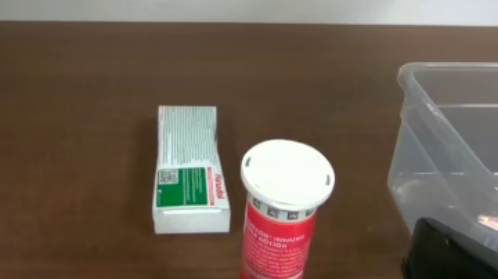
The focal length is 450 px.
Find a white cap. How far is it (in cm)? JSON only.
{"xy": [287, 169], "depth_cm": 16.4}
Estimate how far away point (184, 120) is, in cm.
37.2
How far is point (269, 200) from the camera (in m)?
0.15
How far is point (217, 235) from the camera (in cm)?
30.8
